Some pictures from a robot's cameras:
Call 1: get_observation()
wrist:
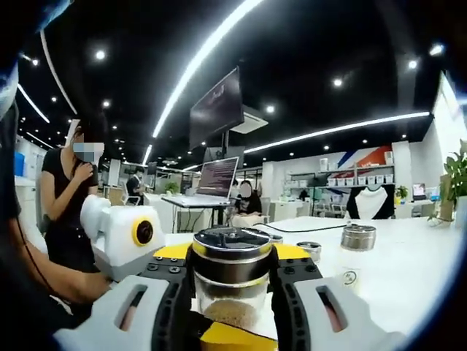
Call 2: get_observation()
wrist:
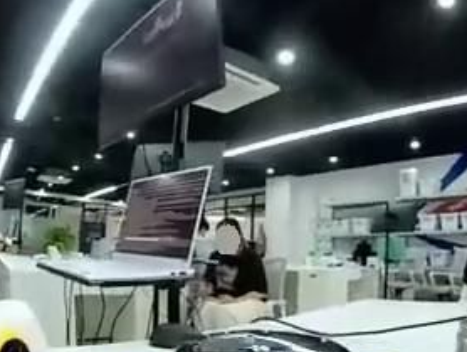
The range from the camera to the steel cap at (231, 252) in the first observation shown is 7 centimetres.
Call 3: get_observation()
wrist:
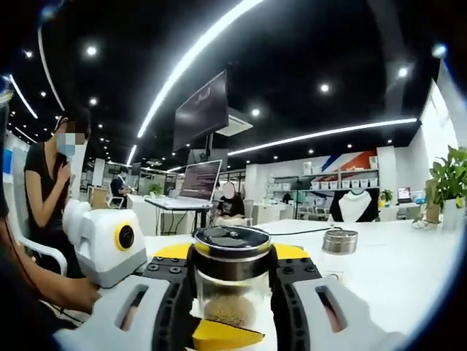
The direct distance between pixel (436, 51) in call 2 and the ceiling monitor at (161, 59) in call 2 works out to 319 centimetres.
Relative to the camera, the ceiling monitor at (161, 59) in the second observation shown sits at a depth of 85 centimetres.
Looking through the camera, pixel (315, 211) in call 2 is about 579 centimetres away.
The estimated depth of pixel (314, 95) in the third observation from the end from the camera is 249 centimetres.
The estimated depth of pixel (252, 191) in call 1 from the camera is 249 centimetres.
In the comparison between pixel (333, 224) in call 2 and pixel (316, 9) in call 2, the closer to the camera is pixel (316, 9) in call 2.
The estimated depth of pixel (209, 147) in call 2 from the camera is 219 centimetres.
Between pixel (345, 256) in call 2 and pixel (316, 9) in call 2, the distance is 399 centimetres.
